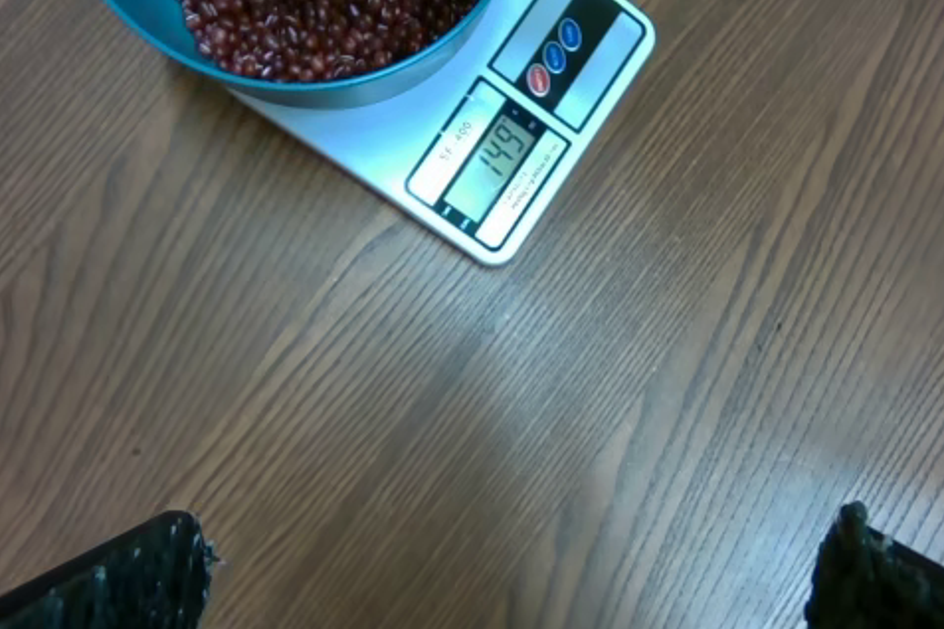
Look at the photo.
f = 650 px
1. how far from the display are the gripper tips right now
approx 24.8 centimeters
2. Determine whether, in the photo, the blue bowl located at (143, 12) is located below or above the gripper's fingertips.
The blue bowl located at (143, 12) appears above the gripper's fingertips in the photo.
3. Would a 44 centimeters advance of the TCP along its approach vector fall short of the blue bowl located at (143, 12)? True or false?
False
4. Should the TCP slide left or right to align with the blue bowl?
Left for the blue bowl.
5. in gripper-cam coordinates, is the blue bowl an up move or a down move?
In the picture, up.
